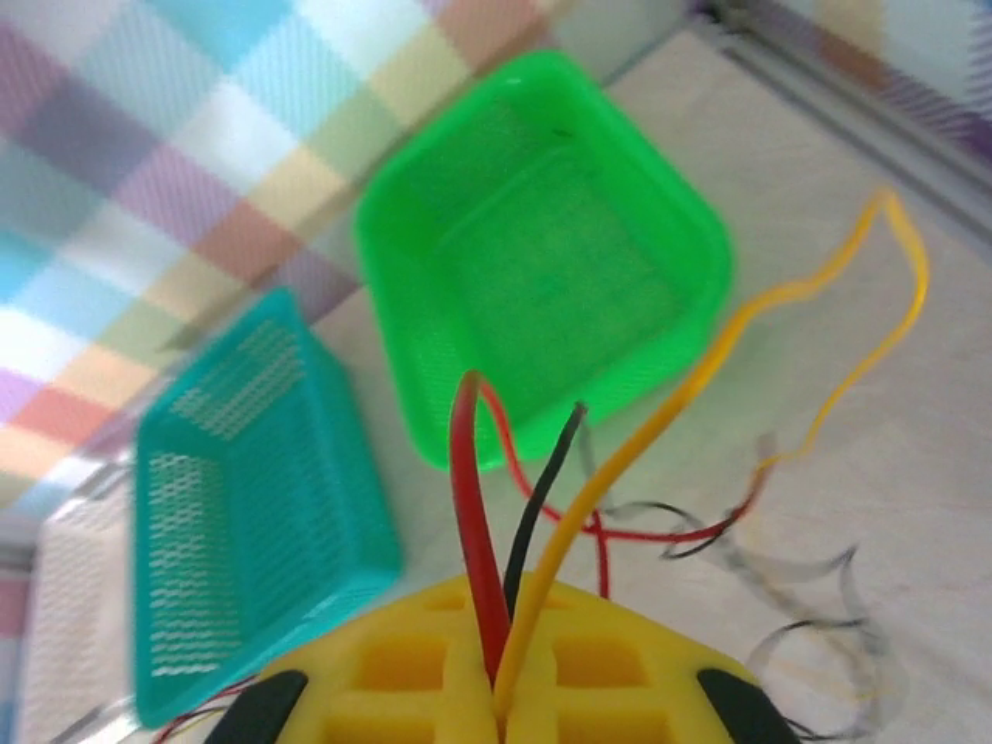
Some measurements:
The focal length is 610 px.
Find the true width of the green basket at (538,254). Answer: Maybe 26.3 centimeters.
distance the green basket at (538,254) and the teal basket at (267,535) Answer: Looks like 40.5 centimeters.
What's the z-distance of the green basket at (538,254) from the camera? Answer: Around 59.1 centimeters.
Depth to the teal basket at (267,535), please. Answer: Around 64.1 centimeters.
